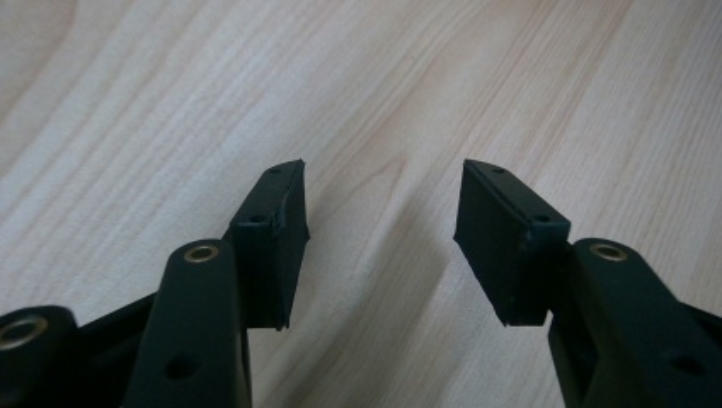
Query: As seen in the photo, which lies farther from the camera: the spot at pixel (128, 247) or the spot at pixel (540, 34)?
[A] the spot at pixel (540, 34) [B] the spot at pixel (128, 247)
Result: [A] the spot at pixel (540, 34)
Query: Depth-wise, which is further back, the spot at pixel (121, 327) or the spot at pixel (261, 123)?
[A] the spot at pixel (121, 327) [B] the spot at pixel (261, 123)
Result: [B] the spot at pixel (261, 123)
Query: Measure how far the spot at pixel (540, 34) and the spot at pixel (121, 327) are from each other.
[A] 170 mm [B] 413 mm [C] 265 mm [D] 109 mm
Result: [A] 170 mm
